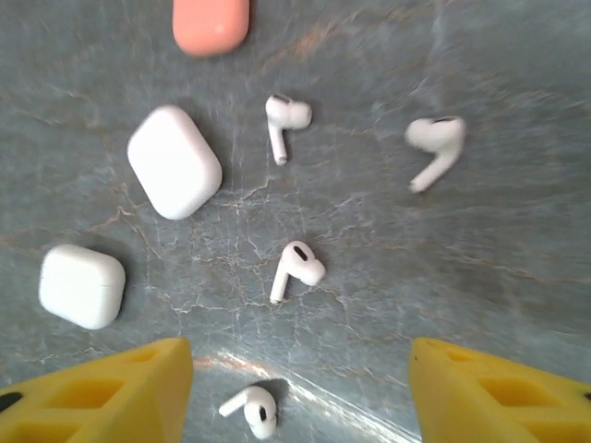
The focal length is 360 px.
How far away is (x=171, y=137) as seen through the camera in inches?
7.44

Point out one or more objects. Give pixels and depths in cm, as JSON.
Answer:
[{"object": "grey table", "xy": [517, 231], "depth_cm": 14.2}]

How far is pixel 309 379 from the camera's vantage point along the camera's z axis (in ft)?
0.559

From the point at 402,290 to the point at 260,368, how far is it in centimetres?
8.1

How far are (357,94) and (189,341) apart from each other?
157 millimetres

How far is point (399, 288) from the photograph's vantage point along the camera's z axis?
0.517 feet

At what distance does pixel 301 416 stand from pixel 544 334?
110mm

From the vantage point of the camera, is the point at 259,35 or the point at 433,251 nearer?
the point at 433,251

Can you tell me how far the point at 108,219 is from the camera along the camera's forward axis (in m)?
0.229

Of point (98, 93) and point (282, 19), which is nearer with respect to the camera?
point (282, 19)

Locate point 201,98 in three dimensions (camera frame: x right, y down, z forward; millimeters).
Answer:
(-56, -69, 207)

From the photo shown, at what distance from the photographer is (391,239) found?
16.0 centimetres

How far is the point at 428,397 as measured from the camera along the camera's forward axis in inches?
3.20

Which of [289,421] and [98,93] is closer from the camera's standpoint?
[289,421]

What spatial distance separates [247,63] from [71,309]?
176 mm

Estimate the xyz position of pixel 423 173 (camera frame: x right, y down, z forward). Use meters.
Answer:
(0.052, -0.019, 0.151)

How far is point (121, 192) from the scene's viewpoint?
227 millimetres

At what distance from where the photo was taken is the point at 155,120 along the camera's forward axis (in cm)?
19.4
